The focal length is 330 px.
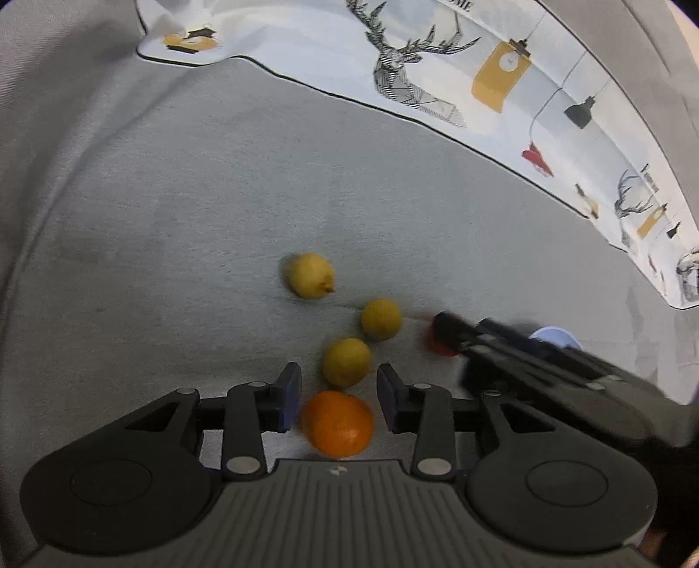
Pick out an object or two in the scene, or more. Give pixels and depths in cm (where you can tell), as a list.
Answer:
- orange [338,424]: 14.9 cm
- red fruit [437,346]

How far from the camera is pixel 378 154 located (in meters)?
0.260

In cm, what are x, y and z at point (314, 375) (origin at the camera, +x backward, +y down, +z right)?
(-18.3, 4.7, -1.6)

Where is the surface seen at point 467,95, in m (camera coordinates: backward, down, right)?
(-0.357, -0.268, 0.171)

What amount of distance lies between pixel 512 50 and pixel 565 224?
25.6 cm

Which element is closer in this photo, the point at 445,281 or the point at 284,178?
the point at 284,178

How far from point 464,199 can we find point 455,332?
0.168 meters

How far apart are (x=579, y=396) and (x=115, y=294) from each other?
0.226 metres

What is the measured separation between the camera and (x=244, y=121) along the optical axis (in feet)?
0.700

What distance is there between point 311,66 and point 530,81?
0.324m

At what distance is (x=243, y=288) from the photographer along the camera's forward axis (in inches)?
7.15

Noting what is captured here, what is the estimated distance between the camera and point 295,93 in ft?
0.796

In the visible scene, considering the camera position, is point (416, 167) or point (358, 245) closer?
point (358, 245)

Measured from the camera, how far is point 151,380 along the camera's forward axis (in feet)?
0.476

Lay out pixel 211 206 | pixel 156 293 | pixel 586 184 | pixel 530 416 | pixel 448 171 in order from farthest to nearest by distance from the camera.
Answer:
1. pixel 586 184
2. pixel 448 171
3. pixel 211 206
4. pixel 156 293
5. pixel 530 416

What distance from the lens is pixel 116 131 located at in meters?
0.171

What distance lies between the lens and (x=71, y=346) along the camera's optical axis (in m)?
0.130

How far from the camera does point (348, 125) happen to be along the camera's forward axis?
0.841 ft
